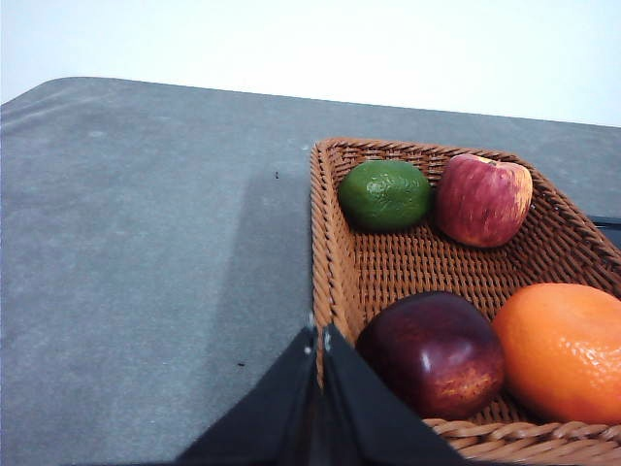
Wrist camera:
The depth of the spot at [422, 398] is 19 centimeters.
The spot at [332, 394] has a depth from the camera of 9 centimeters.
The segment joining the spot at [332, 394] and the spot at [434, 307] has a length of 12 centimeters.
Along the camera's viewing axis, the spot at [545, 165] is 57 centimeters out.
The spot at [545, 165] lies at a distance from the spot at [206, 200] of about 43 centimeters.
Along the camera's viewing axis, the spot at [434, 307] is 21 centimeters out.
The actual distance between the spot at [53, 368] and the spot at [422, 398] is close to 20 centimeters.
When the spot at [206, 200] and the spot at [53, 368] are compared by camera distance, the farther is the spot at [206, 200].
